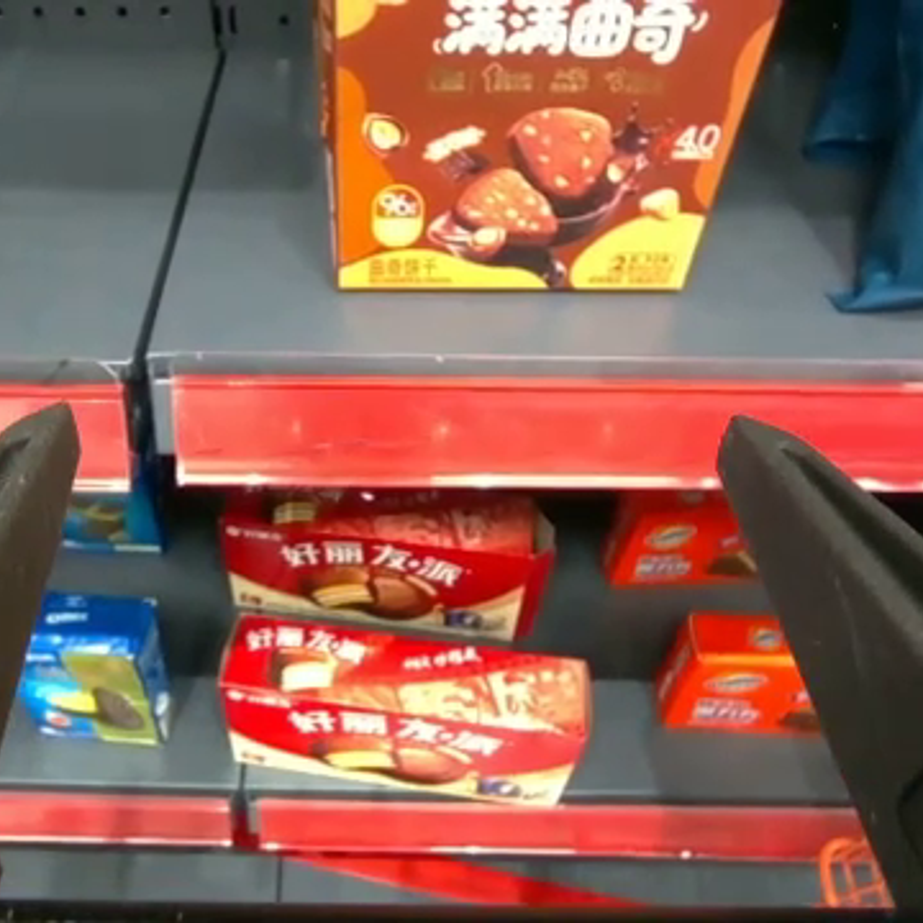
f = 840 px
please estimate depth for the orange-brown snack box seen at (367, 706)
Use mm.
Close to 529 mm.
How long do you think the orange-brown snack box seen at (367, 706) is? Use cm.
My estimate is 23.2 cm.
